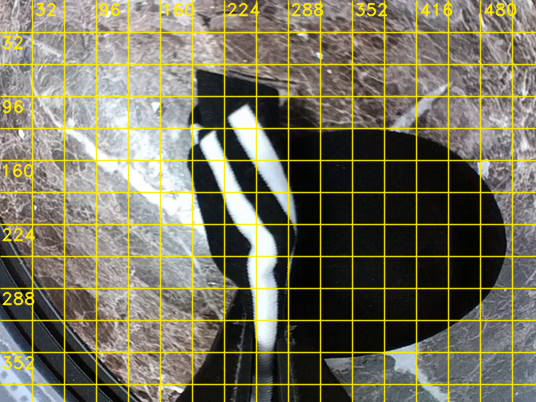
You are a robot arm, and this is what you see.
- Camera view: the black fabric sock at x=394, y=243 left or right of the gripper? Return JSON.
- {"value": "right"}
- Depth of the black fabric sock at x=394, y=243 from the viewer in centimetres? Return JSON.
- {"value_cm": 8.3}
